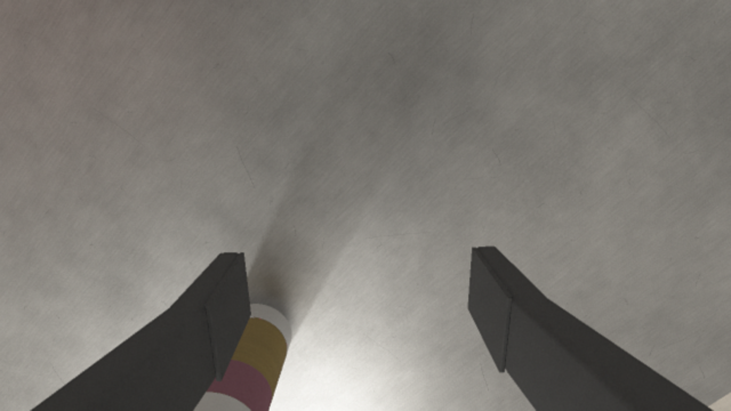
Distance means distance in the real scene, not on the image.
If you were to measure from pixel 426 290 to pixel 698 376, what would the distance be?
20.0 cm

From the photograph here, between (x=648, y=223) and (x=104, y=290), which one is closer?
(x=648, y=223)

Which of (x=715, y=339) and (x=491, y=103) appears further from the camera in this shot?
(x=715, y=339)

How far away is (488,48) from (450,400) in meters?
0.234

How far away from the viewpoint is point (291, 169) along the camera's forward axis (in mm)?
235

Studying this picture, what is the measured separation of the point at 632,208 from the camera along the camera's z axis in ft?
0.780

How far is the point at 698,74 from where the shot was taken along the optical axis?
0.704 feet

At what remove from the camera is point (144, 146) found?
0.764 feet

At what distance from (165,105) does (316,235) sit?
0.115 m

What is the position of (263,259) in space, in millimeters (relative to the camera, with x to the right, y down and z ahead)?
(-65, 35, 253)

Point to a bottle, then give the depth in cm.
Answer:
(252, 365), 21.2 cm

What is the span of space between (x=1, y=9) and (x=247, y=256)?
0.611 feet

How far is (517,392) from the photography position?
280mm

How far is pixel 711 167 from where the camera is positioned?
229 mm

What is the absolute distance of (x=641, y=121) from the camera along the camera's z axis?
222 millimetres

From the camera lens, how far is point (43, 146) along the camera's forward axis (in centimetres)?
23.4

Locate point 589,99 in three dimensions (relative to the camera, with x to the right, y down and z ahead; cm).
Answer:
(12.4, -5.9, 22.0)

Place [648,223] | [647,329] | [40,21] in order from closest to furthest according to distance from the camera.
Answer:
[40,21] → [648,223] → [647,329]
